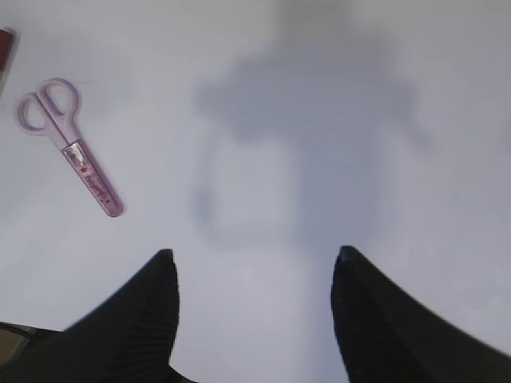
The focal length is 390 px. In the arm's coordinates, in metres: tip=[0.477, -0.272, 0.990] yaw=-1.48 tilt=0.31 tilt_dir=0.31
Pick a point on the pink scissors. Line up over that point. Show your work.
Pink scissors: pixel (67, 143)
Where the gripper would land: (266, 178)
Gap right in the image ≈ -0.162 m
Gap up in the image ≈ 0.029 m
Image right, in the arm's axes = (cos(yaw), sin(yaw)) = (cos(-1.48), sin(-1.48)) = (0.091, -0.996)
Image up, in the arm's axes = (-sin(yaw), cos(yaw)) = (0.996, 0.091)
Move = gap right × image right + gap up × image up = -0.162 × (0.091, -0.996) + 0.029 × (0.996, 0.091) = (0.014, 0.164) m
New position = tip + move = (0.477, -0.272) + (0.014, 0.164) = (0.491, -0.108) m
Length of the move = √(0.014² + 0.164²) = 0.165 m
Lined up already (within 0.02 m)? 0.165 ≥ 0.02, so no
